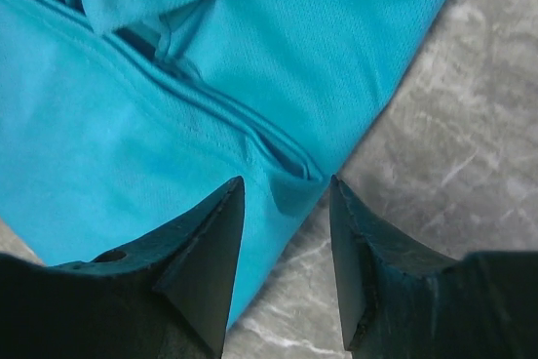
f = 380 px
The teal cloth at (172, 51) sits 3.3 inches from the gripper's fingertips.
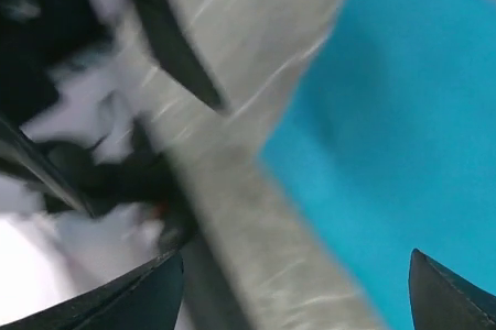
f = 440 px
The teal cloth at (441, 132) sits 6.3 inches from the gripper's fingertips.
